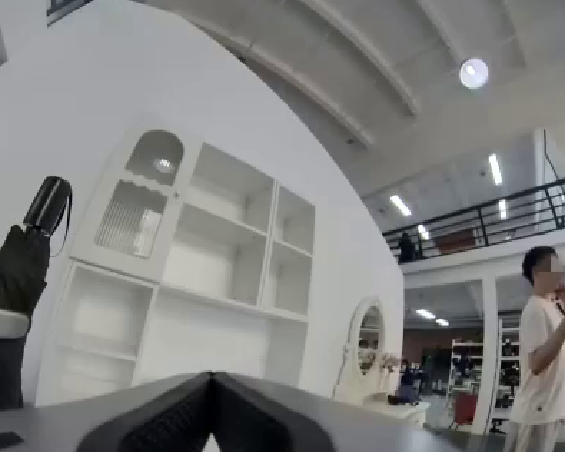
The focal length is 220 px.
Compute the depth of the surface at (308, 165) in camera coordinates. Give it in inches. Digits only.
68.7
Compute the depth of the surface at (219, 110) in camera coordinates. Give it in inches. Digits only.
50.1
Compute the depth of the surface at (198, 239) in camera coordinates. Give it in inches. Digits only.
37.5
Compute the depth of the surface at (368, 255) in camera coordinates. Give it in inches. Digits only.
79.7
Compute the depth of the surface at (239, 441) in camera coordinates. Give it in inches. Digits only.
2.5
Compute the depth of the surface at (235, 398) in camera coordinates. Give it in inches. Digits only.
2.8
